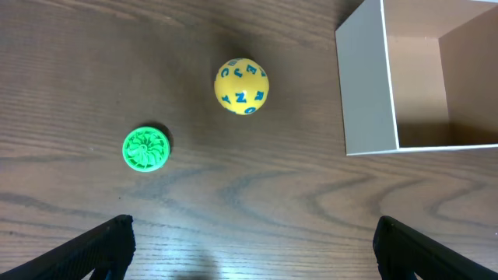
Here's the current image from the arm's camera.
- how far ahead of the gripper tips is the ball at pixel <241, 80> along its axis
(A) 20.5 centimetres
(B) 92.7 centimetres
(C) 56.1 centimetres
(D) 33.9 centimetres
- A
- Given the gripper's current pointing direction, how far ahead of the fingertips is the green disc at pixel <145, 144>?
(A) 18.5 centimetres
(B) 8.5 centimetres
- A
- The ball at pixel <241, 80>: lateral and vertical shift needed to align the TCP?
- 1.0 centimetres to the left, 1.0 centimetres up
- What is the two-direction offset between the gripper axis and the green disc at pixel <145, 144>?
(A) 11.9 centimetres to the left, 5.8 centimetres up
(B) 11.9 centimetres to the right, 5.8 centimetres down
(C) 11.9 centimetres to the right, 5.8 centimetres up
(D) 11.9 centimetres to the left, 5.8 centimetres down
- D
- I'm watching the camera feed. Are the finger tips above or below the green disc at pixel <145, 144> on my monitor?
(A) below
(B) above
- A
